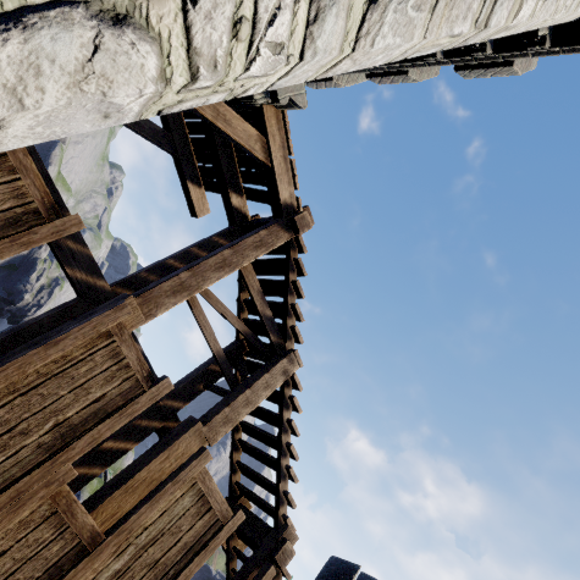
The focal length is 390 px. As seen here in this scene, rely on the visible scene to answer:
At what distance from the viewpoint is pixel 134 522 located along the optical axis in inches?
168

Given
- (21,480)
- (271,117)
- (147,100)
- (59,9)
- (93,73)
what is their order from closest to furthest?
(59,9)
(93,73)
(147,100)
(21,480)
(271,117)

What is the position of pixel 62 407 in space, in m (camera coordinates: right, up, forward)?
(-2.06, -1.06, 3.81)

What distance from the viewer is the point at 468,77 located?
30.0ft

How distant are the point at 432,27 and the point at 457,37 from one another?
0.62 meters

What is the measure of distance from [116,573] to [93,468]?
2159mm

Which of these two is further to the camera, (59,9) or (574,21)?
(574,21)

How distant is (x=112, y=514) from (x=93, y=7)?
529 centimetres

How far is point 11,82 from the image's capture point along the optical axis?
3.55ft

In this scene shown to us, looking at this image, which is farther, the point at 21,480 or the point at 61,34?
the point at 21,480

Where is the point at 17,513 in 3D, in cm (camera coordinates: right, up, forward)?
(-229, -188, 360)

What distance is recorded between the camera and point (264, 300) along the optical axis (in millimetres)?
6281

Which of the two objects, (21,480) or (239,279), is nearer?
(21,480)

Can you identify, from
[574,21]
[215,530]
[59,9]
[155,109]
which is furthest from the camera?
[574,21]

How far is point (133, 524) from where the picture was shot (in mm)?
4256

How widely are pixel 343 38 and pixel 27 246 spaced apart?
123 inches

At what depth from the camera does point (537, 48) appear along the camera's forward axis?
6.39 m

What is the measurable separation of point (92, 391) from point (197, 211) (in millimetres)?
4998

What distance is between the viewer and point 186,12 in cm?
129

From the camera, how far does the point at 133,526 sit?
4.26 metres

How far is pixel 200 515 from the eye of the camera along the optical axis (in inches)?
189

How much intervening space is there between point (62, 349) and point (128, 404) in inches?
33.5

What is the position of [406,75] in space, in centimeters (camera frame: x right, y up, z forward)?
(305, 561, 971)
